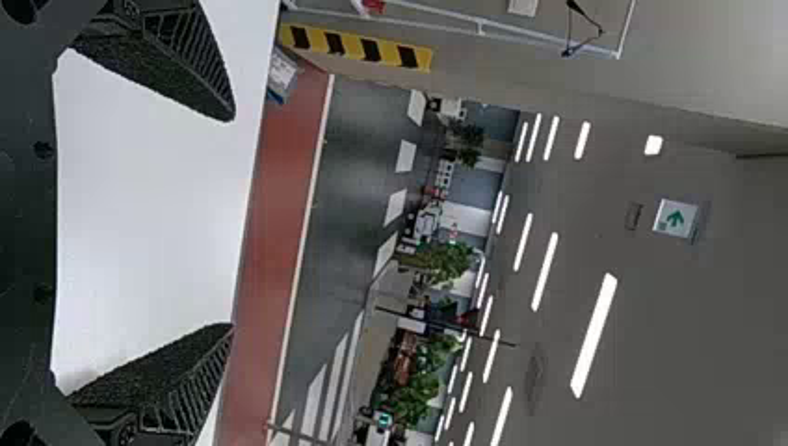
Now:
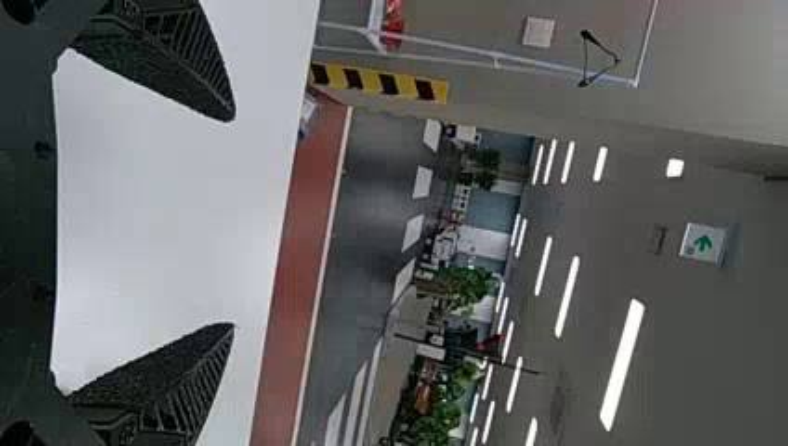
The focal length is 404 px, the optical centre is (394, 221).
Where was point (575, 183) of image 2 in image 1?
[556, 160]
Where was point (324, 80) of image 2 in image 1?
[304, 44]
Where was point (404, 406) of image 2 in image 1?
[384, 376]
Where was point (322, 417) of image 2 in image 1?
[302, 387]
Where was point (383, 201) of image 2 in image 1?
[366, 174]
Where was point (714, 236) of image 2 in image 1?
[686, 213]
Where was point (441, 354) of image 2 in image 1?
[421, 327]
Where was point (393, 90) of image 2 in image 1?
[375, 56]
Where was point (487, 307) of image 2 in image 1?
[467, 282]
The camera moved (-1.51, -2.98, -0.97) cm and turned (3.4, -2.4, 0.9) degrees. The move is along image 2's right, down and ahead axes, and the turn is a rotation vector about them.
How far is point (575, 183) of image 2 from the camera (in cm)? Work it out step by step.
Match in image 1: (556, 160)
Lens distortion: small
Corrected for the turn = (556, 160) rotated by (-3.4, 2.4, -0.9) degrees = (574, 181)
Disparity in y = 181 - 183 = -2 px, too small to triangulate
Depth by eye: about 728.3 cm
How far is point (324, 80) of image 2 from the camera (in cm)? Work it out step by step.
Match in image 1: (304, 44)
Lens distortion: small
Corrected for the turn = (304, 44) rotated by (-3.4, 2.4, -0.9) degrees = (321, 74)
Disparity in y = 74 - 80 = -6 px, too small to triangulate
Depth by eye: about 213.2 cm
